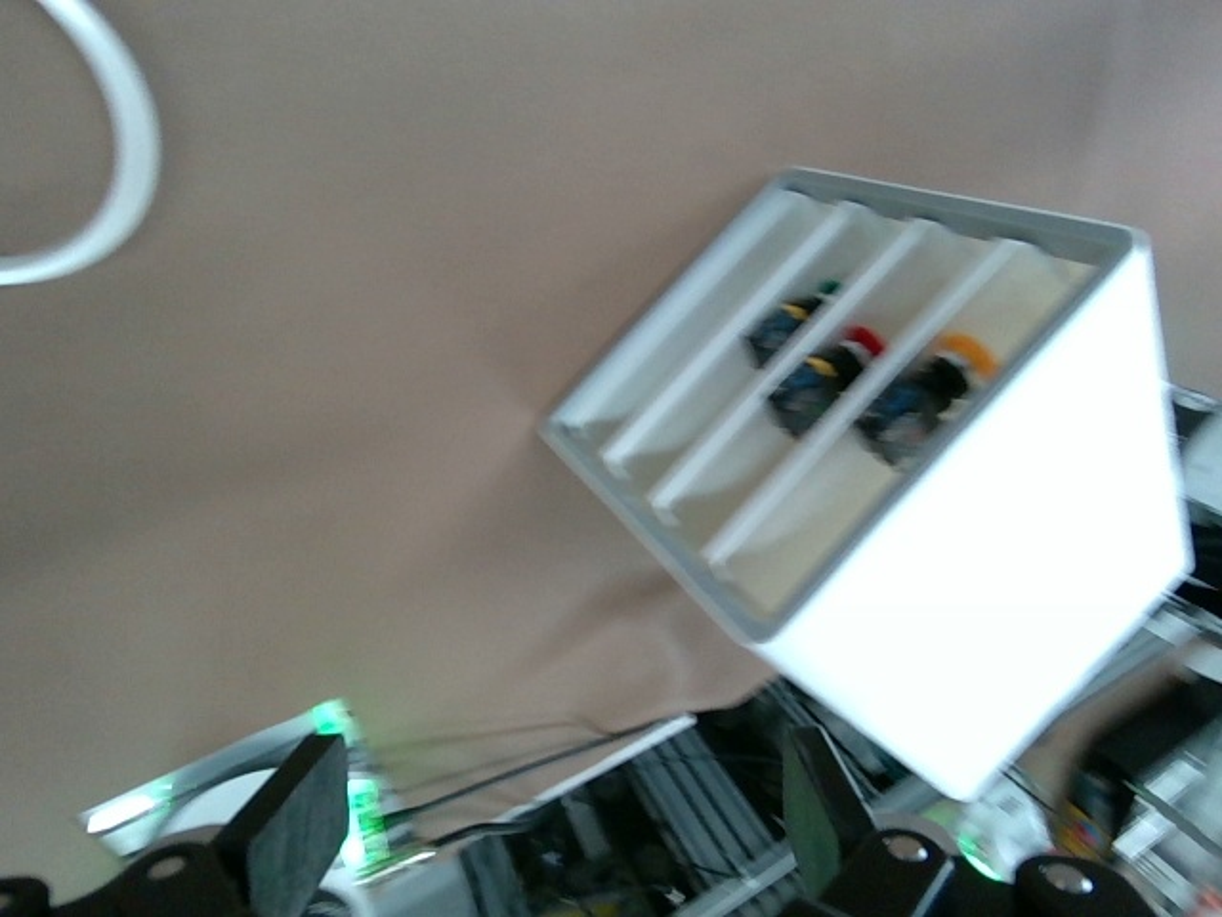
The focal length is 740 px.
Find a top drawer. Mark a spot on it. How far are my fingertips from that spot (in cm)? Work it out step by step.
Where the fingertips would meet: pixel (570, 747), depth ≈ 16.4 cm
Top drawer: pixel (995, 285), depth ≈ 41.9 cm
Forward = object depth − fingertip depth = 41.9 − 16.4 = 25.5 cm
Right of the fingertips ≈ 22.6 cm
Down from the fingertips ≈ -16.6 cm
Distance = √(forward² + right² + down²) = √(25.5² + 22.6² + (-16.6)²) = 37.9 cm
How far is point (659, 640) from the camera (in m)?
0.780
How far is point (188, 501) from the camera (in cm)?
49.1
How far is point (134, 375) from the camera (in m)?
0.442
